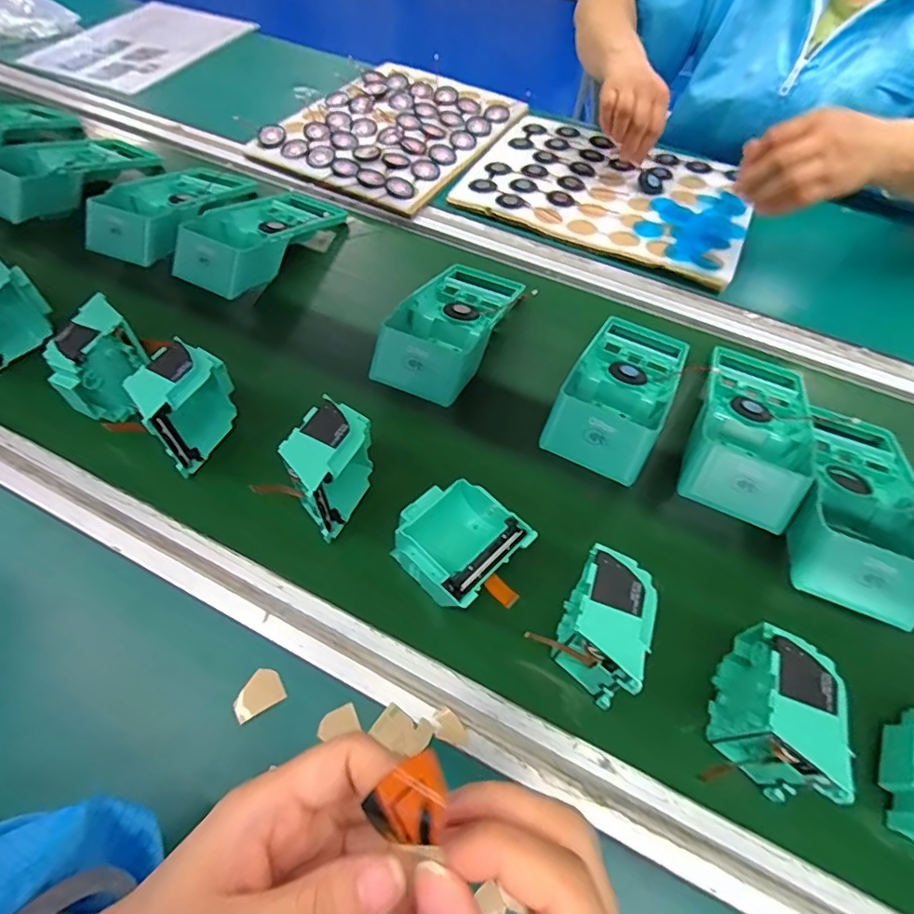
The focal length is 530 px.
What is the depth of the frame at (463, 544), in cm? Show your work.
Edge pixels: (414, 580), (495, 499)
Real size ≈ 8.1 cm
Size in the image = sqrt((495 - 414)^2 + (580 - 499)^2) = 115 px
Depth = focal length * real size / size in the image = 530 * 8.1 / 115 = 37.3 cm
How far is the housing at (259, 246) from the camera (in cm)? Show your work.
Edge pixels: (172, 276), (336, 206)
Real size ≈ 18.6 cm
Size in the image = sqrt((336 - 172)^2 + (276 - 206)^2) = 178 px
Depth = focal length * real size / size in the image = 530 * 18.6 / 178 = 55.4 cm
